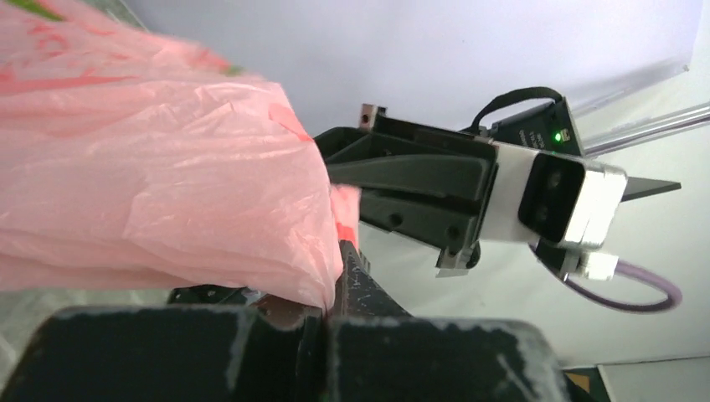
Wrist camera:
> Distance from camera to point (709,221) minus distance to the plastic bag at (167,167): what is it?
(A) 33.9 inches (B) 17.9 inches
A
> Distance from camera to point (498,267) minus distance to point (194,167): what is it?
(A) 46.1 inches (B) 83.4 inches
A
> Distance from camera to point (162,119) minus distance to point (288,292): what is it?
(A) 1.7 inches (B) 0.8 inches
B
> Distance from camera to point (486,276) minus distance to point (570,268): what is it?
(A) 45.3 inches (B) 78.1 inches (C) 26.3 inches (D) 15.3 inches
A
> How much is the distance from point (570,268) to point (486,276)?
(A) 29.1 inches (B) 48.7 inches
B
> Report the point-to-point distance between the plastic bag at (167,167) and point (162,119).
0.7 inches
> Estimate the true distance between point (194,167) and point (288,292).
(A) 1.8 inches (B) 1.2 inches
A
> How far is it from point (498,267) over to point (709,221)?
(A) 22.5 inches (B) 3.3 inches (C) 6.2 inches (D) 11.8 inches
A
